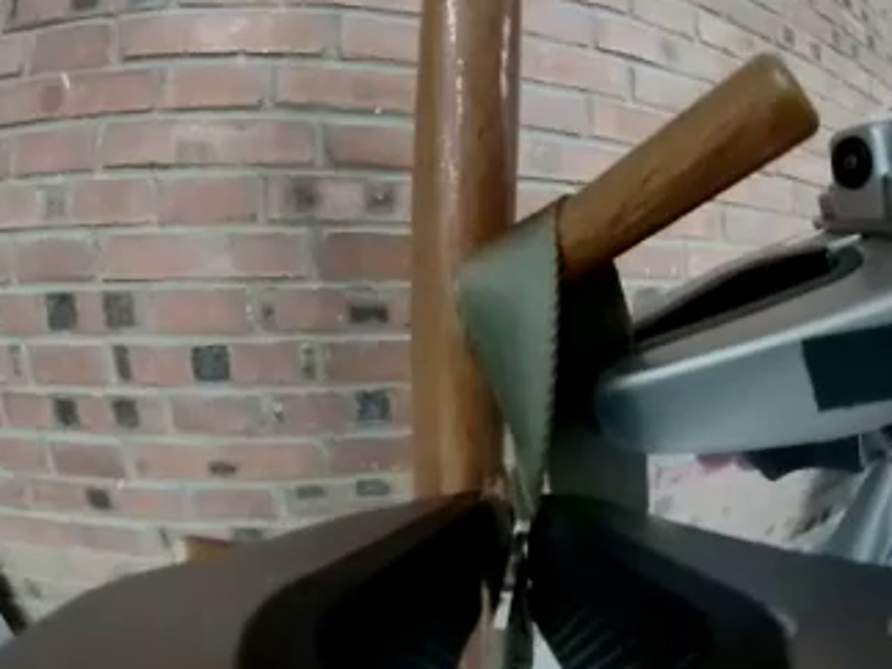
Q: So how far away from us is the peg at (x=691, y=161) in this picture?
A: about 70 mm
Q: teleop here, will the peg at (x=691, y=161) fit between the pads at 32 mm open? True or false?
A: true
